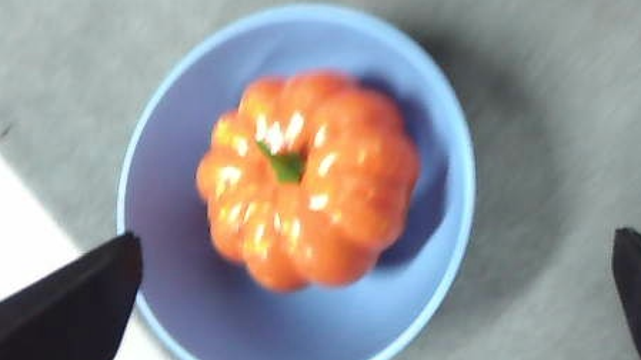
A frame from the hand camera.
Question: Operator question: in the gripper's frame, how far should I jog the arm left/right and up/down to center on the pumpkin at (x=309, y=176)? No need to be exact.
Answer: left by 2 cm, then down by 3 cm

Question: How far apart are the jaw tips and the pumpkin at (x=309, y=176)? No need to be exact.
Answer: 10 cm

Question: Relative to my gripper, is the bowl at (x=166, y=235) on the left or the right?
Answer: left

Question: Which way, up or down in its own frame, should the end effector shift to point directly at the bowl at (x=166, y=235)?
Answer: down

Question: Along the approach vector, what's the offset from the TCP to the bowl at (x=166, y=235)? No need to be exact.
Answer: 11 cm

